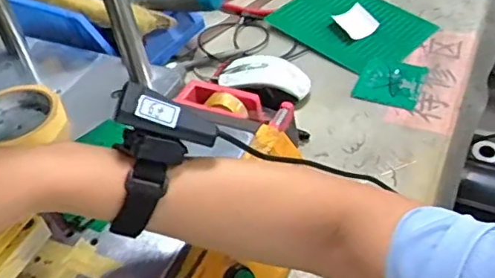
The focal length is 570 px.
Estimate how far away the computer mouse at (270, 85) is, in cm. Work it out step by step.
Edge pixels: (230, 62), (306, 98)
True size ≈ 10.6 cm
Size in pixels = sqrt((306 - 230)^2 + (98 - 62)^2) = 84 px
Distance = focal length * true size / size in pixels = 570 * 10.6 / 84 = 71.9 cm
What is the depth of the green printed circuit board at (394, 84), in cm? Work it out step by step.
Edge pixels: (358, 75), (420, 89)
True size ≈ 8.2 cm
Size in pixels = sqrt((420 - 358)^2 + (89 - 75)^2) = 64 px
Distance = focal length * true size / size in pixels = 570 * 8.2 / 64 = 73.0 cm
